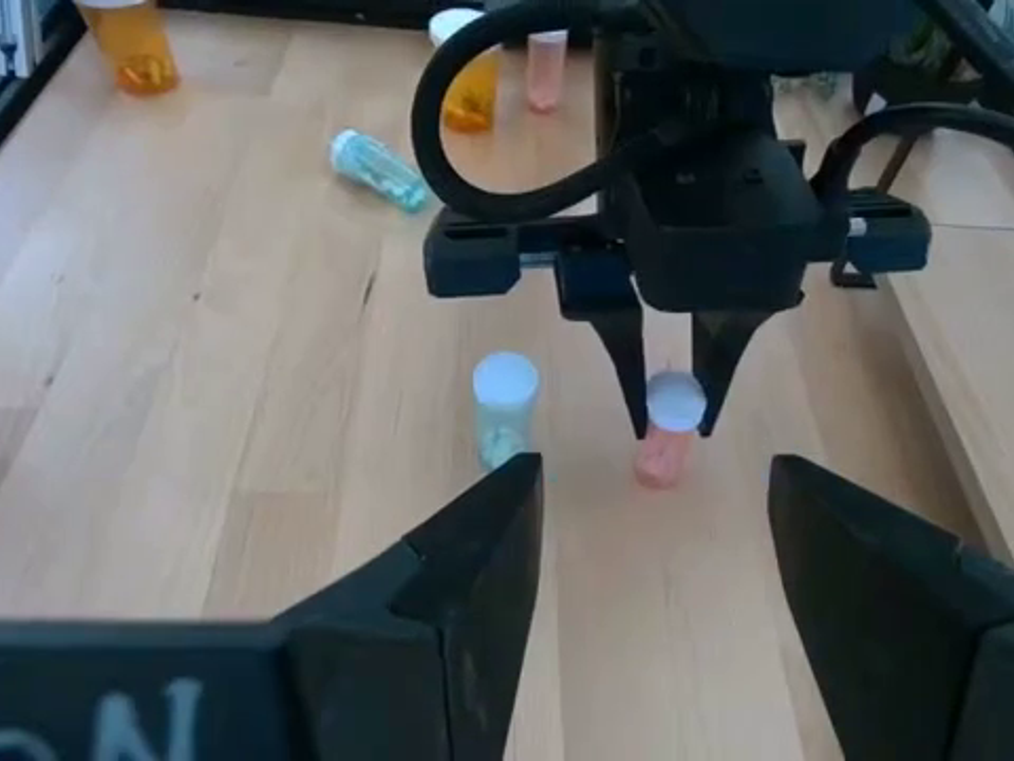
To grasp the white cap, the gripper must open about 2.6 cm.
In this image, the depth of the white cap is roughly 28.0 cm.
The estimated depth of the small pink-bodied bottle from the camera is 28.8 cm.
